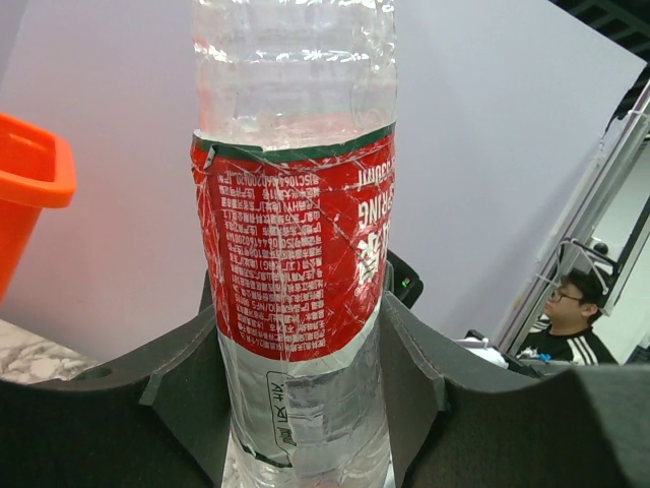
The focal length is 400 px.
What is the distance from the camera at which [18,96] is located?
2.274ft

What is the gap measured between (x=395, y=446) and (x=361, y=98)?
0.085 metres

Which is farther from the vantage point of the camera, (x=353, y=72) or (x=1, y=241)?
(x=1, y=241)

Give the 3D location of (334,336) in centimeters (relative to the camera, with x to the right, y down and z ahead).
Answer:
(0.1, 2.0, 9.3)

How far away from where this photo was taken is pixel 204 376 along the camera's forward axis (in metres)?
0.097

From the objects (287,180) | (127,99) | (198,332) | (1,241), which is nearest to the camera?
(287,180)

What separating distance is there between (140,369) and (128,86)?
2.489 ft

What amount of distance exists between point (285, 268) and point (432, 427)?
1.60 inches

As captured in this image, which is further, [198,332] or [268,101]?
[198,332]

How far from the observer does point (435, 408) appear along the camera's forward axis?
6.4cm

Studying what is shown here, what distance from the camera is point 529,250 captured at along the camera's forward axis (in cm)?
76.5

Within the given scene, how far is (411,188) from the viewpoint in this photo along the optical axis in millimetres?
735

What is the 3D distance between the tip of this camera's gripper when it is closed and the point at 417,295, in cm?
25.1

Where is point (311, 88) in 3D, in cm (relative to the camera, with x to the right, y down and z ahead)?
(-0.3, -3.2, 8.0)

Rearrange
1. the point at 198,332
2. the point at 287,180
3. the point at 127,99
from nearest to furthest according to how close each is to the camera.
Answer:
the point at 287,180 → the point at 198,332 → the point at 127,99

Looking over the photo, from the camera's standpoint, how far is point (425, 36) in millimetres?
685

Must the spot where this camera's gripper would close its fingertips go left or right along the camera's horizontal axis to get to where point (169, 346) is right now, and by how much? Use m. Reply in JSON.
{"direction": "left", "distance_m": 0.030}

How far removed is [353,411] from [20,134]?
62.5cm

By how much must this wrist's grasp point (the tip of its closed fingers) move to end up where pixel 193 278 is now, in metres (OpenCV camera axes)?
(-0.250, 0.036, 0.608)

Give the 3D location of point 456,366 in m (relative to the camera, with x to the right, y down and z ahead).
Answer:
(0.025, 0.023, 0.078)

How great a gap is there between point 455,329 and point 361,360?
29.23 inches

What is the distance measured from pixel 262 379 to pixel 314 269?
0.032m

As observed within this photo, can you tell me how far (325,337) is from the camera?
0.302ft

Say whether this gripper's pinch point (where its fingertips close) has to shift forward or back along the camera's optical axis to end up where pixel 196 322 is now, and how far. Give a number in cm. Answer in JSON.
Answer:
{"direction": "back", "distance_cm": 4.0}

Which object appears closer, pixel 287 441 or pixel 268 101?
pixel 268 101

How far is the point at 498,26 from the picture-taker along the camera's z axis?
685mm

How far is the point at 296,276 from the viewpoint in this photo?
0.278 feet
